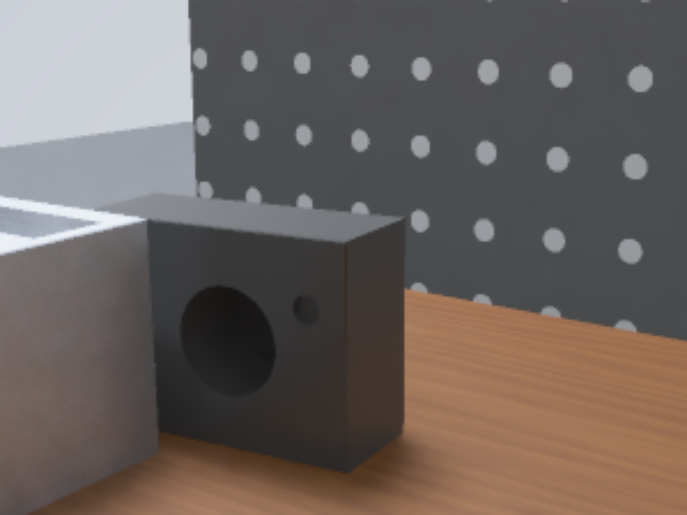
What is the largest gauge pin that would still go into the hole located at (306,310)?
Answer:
~0.9 cm.
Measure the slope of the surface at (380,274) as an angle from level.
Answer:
~90 deg.
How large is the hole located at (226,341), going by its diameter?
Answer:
~3.6 cm.
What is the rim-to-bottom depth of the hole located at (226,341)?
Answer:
~3.2 cm.
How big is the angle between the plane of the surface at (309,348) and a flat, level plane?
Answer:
~90 deg.
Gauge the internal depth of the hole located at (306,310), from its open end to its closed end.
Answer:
~0.4 cm.
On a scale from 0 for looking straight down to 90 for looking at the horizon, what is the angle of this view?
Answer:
~77 deg.
